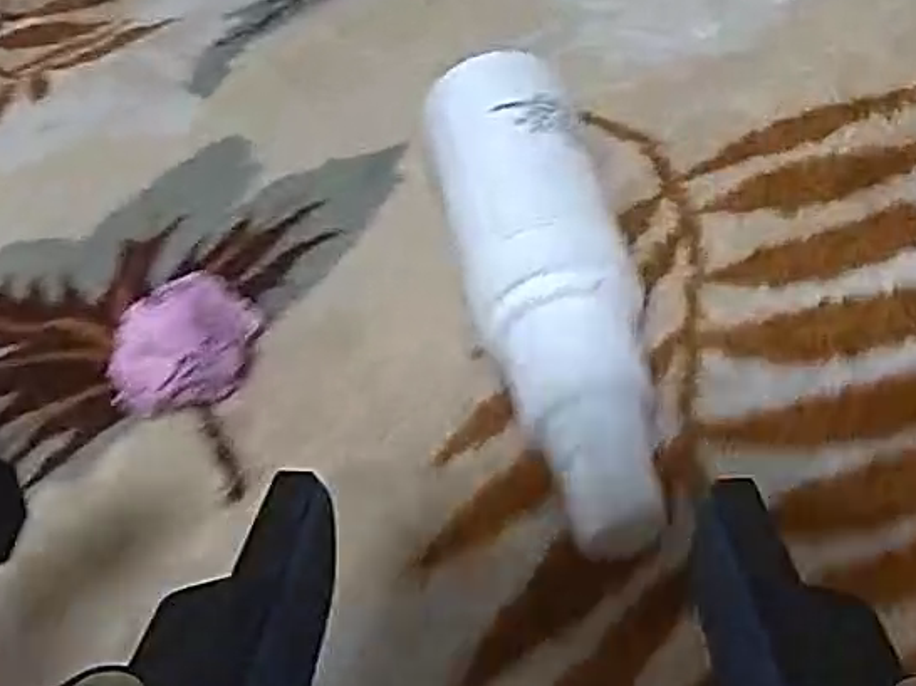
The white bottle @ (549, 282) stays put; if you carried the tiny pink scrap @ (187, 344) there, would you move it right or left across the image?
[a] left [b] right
b
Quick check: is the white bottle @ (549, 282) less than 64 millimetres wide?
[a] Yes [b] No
a
